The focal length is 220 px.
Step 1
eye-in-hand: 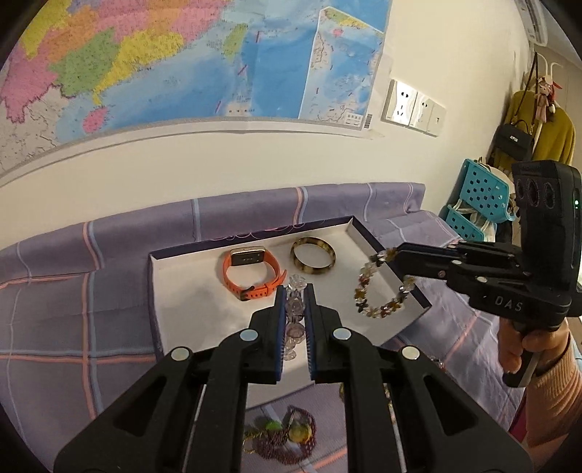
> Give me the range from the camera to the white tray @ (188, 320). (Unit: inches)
Approximately 7.8 inches.
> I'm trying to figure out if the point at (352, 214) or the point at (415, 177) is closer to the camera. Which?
The point at (352, 214) sits closer.
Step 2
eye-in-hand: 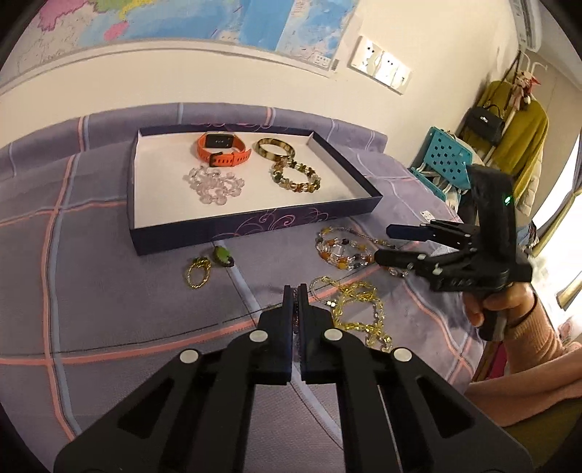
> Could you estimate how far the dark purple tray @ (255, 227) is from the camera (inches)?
It's about 7.9 inches away.
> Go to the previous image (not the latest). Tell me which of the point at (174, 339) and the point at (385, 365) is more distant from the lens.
The point at (174, 339) is the farther one.
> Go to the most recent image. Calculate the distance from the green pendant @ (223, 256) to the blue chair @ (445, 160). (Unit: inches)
Roughly 37.3 inches.
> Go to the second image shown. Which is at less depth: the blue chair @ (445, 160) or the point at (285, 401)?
The closer one is the point at (285, 401).
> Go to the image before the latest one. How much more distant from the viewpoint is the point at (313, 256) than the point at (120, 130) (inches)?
The point at (313, 256) is 4.7 inches farther back.
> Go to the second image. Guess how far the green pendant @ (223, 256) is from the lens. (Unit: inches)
I'd say 6.7 inches.
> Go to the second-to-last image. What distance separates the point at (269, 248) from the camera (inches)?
Its depth is about 11.6 inches.
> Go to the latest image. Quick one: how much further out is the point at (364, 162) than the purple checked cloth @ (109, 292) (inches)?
The point at (364, 162) is farther by 12.4 inches.
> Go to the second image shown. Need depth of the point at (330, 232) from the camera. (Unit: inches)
Somewhere near 9.7 inches.
